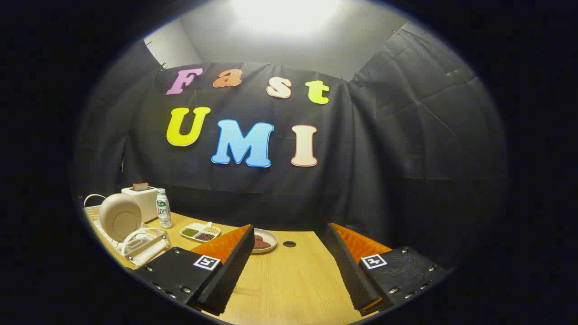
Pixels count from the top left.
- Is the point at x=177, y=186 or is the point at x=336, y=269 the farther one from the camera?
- The point at x=177, y=186
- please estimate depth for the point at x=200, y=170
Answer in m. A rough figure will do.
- 0.74 m
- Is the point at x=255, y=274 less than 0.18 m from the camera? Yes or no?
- No
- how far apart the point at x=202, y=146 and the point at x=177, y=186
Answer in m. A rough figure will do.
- 0.32 m
